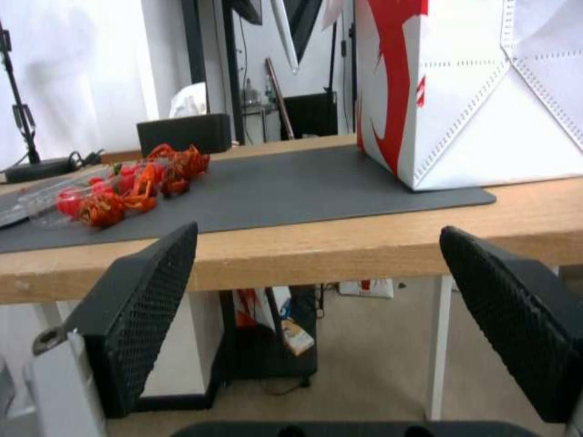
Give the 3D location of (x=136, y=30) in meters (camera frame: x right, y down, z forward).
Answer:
(-0.438, -0.402, 0.821)

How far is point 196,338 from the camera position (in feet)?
3.60

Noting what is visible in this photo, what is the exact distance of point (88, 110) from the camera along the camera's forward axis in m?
0.88

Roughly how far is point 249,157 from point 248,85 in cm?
142.7

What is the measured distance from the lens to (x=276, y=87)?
2.65 metres

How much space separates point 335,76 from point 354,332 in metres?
1.94

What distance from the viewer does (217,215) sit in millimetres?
327

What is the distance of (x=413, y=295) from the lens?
1.60 m

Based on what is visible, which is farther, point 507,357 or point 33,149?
point 33,149

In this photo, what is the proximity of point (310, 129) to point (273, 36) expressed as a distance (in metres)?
0.73

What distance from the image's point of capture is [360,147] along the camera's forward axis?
576 millimetres

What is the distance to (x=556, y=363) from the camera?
0.231 ft

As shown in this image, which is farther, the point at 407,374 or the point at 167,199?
the point at 407,374

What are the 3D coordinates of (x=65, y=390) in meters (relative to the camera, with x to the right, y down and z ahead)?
(-0.046, 0.026, 0.060)

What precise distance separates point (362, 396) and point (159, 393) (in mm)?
792

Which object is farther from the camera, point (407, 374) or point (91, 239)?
point (407, 374)

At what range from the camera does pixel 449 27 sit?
279mm

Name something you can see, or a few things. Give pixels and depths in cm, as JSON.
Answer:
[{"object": "bag", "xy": [485, 91], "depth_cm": 29.4}, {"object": "mat", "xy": [291, 188], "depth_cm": 39.0}, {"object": "leftovers", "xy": [139, 182], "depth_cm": 36.6}]
